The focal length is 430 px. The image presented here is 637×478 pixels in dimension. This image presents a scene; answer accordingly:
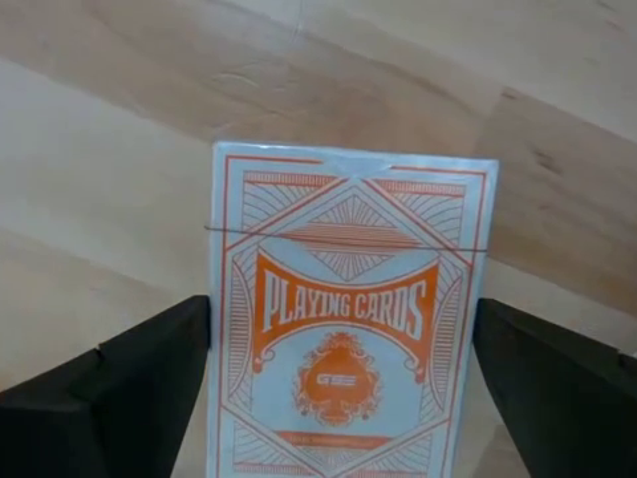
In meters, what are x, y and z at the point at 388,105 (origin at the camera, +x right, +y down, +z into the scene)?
(0.018, -0.035, 0.115)

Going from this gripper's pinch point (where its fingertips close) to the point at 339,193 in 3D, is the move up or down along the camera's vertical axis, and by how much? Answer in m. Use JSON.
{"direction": "up", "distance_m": 0.029}

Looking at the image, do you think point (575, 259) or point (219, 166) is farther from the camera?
point (575, 259)

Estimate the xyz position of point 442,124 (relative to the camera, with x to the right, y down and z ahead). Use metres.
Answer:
(0.033, -0.031, 0.116)

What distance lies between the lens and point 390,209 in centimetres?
10.2

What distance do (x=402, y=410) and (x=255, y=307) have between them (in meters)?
0.047

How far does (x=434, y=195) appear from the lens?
10.2cm

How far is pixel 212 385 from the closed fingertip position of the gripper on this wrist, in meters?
0.039

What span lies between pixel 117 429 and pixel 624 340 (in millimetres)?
138

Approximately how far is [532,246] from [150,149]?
0.359 ft

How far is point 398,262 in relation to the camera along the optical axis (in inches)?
4.11

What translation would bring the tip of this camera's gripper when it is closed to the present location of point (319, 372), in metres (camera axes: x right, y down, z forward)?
(-0.007, 0.015, 0.000)

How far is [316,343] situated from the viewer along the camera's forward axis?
0.108 m

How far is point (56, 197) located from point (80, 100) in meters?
0.027

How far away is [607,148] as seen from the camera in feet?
0.390

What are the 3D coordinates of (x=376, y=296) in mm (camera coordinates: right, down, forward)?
(14, 14, 106)

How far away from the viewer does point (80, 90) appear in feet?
0.364

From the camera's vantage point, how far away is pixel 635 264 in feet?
0.411

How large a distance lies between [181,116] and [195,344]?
0.197 feet

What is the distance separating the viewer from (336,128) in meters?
0.115

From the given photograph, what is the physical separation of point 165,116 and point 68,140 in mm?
27

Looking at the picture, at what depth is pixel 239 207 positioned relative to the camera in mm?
102

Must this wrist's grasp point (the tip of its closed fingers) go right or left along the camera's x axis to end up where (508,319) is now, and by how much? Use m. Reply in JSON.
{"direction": "right", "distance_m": 0.034}
